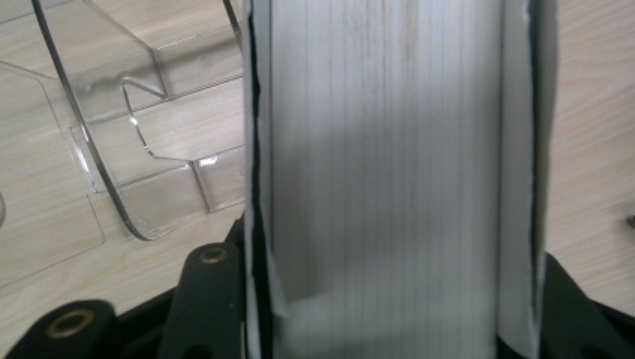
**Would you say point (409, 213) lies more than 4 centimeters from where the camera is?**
Yep.

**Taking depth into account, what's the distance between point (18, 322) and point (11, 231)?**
7.8 centimeters.

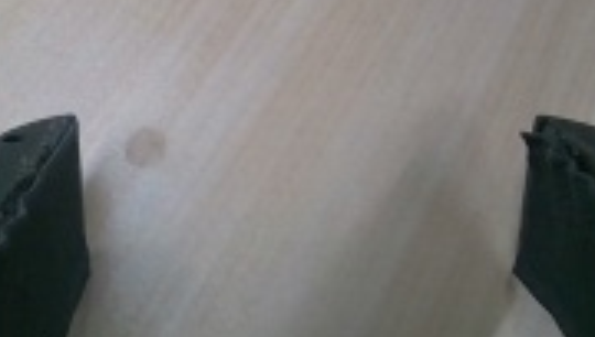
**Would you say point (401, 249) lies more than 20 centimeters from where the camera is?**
Nope.

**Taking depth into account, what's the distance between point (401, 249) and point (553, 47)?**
4.5 centimeters.

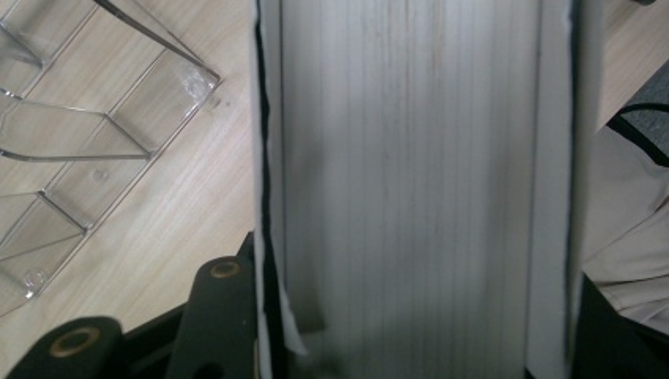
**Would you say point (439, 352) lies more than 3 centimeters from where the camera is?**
Yep.

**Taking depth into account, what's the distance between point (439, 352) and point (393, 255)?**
2.1 centimeters.

